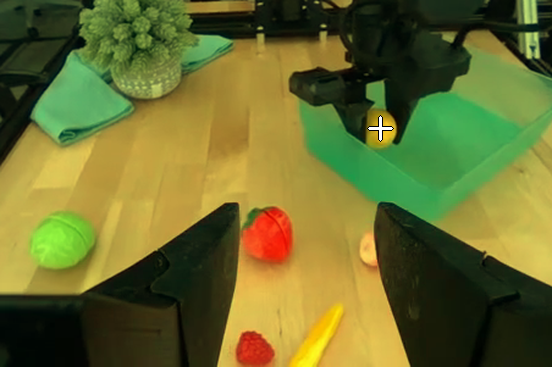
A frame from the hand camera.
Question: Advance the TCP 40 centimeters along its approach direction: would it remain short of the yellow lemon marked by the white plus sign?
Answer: no

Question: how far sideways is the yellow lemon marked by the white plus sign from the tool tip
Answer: 9.9 centimeters right

